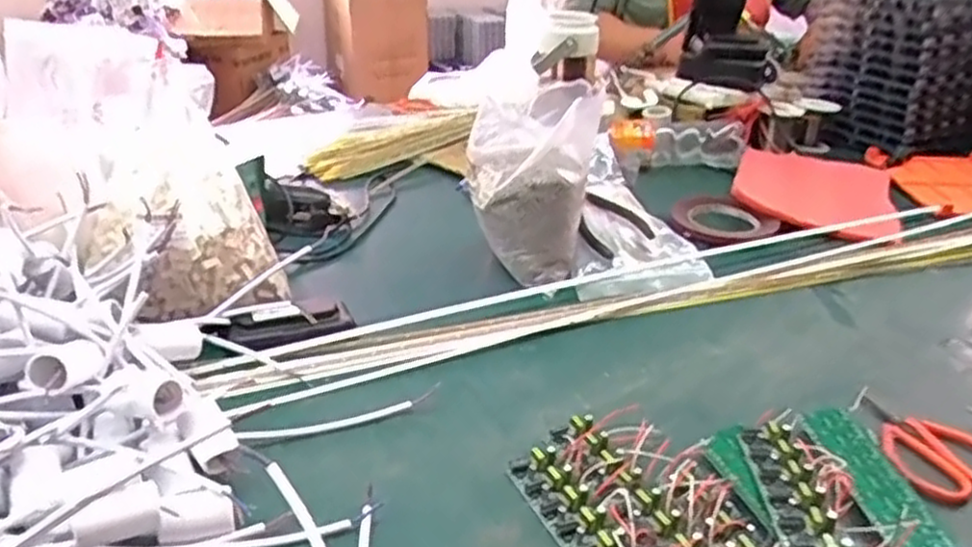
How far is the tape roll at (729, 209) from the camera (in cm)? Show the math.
Edge pixels: (670, 222), (781, 222)
True size ~ 12.8 cm
Size in pixels = 781 - 670 = 111 px
Focal length ~ 770 px
Depth = focal length * true size / size in pixels = 770 * 12.8 / 111 = 88.8 cm
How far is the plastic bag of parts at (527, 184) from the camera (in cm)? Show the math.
Edge pixels: (561, 82), (523, 287)
True size ~ 20.9 cm
Size in pixels = sqrt((561 - 523)**2 + (287 - 82)**2) = 208 px
Depth = focal length * true size / size in pixels = 770 * 20.9 / 208 = 77.4 cm
